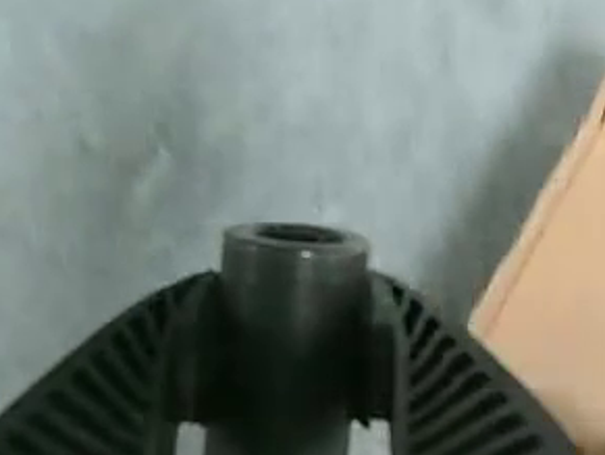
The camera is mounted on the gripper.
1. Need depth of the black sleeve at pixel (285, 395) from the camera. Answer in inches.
4.7
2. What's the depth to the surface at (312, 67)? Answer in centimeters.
41.7
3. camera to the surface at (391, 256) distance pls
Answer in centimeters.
37.5
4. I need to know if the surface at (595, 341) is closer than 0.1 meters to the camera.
No
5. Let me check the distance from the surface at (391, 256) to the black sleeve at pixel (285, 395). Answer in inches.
10.1
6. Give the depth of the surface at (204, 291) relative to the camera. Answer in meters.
0.125
